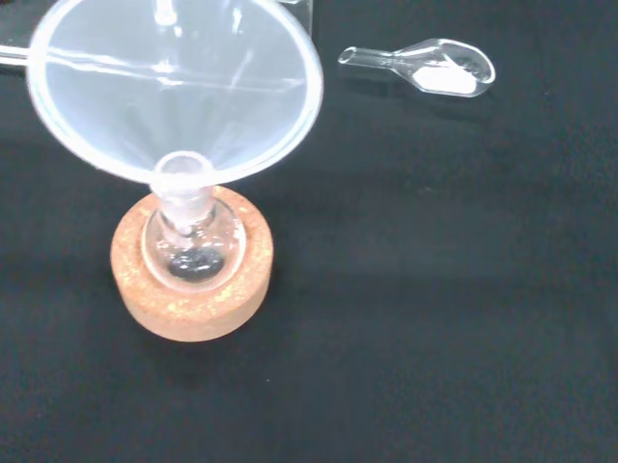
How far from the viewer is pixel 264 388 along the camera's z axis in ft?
0.968

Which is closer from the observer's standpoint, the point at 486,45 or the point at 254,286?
the point at 254,286

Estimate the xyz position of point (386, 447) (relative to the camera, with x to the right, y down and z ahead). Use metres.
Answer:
(0.037, 0.105, 0.289)

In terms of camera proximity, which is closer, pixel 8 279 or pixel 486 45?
pixel 8 279

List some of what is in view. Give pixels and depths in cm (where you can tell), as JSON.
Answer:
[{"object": "little white powder", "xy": [448, 79], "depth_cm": 41.5}, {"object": "small round glass flask", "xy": [191, 245]}, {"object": "small clear scoop-shaped weighing funnel", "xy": [424, 68]}]

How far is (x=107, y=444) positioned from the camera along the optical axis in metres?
0.273

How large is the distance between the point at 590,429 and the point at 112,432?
23.9 cm

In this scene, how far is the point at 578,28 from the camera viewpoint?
468mm

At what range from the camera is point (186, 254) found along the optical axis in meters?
0.274

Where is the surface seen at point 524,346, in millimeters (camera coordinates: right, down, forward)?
(117, 63, 326)

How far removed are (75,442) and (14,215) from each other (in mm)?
129

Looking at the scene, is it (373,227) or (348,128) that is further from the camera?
(348,128)

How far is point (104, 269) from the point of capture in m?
0.315

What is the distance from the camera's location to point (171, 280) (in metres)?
0.276

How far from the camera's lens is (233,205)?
31.3 centimetres

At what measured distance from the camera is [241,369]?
0.978 ft

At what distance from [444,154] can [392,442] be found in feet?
0.612

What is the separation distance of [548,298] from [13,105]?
0.337 metres
